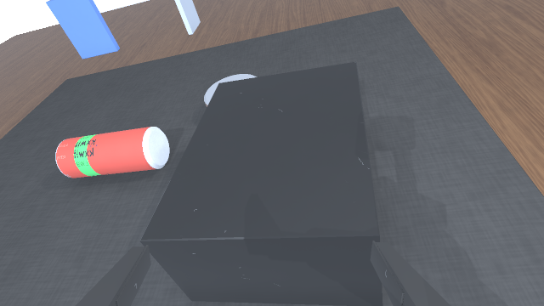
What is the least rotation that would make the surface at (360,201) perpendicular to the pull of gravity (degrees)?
About 0 deg
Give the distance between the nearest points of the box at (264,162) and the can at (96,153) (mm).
About 94 millimetres
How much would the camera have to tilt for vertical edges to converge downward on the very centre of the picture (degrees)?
About 51 deg
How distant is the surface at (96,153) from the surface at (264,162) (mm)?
About 257 millimetres
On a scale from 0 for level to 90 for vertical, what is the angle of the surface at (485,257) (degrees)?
About 0 deg
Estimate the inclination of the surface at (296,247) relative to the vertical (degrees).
About 0 deg
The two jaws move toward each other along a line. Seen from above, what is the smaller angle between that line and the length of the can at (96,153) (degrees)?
About 8 deg
